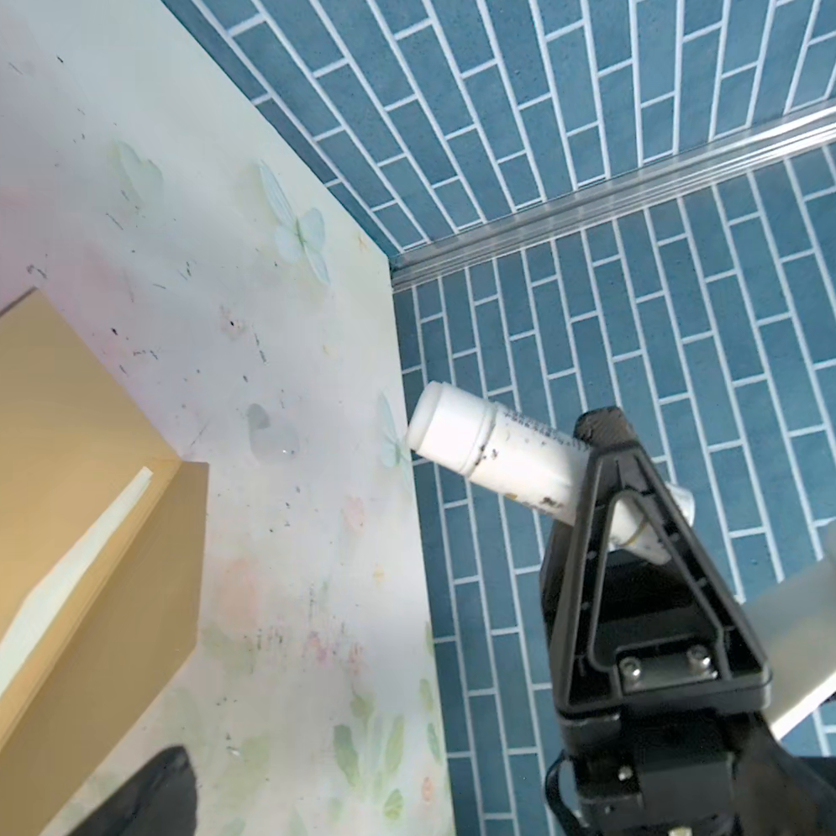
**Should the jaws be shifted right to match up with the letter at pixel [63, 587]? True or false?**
False

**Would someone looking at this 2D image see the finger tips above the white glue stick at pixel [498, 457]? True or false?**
False

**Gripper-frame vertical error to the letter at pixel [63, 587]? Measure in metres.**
Down 0.085 metres

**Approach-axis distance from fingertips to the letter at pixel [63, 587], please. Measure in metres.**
0.145 metres

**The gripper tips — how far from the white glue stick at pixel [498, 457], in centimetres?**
9.1 centimetres

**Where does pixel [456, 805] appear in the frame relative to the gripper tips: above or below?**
Below

